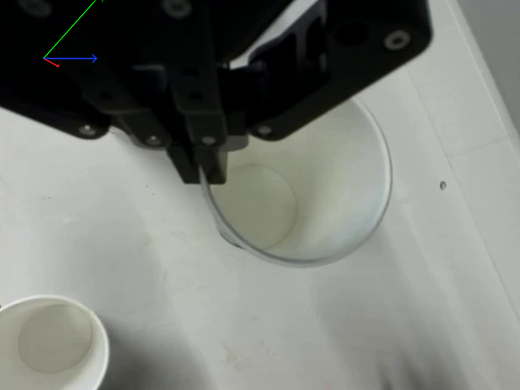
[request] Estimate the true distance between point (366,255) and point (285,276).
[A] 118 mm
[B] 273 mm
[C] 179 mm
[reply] [A] 118 mm
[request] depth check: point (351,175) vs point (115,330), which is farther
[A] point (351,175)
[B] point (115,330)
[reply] [B] point (115,330)
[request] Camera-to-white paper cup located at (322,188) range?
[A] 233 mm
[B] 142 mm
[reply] [A] 233 mm
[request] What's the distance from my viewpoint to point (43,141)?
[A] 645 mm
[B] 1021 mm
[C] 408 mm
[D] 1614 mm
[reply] [C] 408 mm
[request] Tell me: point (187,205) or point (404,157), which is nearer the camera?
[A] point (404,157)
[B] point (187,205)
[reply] [B] point (187,205)
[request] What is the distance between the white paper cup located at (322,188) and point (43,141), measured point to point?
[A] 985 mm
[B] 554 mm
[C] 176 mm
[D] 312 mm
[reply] [D] 312 mm
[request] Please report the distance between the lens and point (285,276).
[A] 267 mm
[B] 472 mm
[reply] [B] 472 mm
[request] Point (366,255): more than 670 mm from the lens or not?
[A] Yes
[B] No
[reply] [B] No
